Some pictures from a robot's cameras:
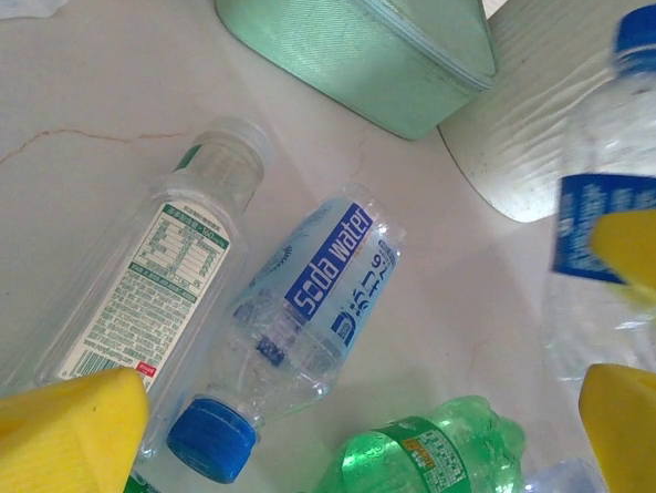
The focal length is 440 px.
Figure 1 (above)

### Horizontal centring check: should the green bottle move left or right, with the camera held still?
left

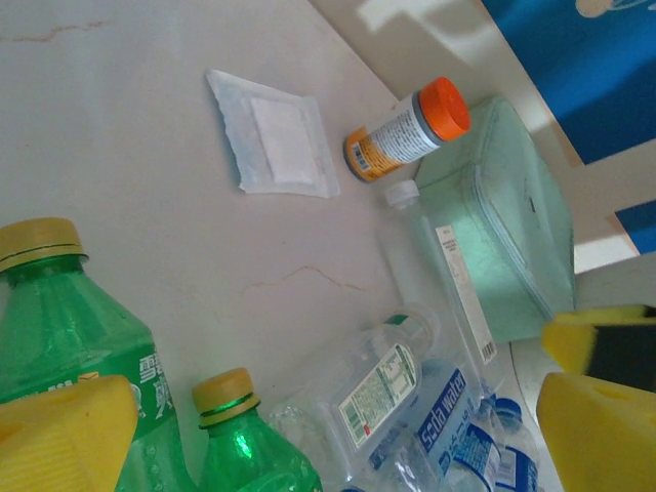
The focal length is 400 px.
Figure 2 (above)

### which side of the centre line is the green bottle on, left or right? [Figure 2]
left

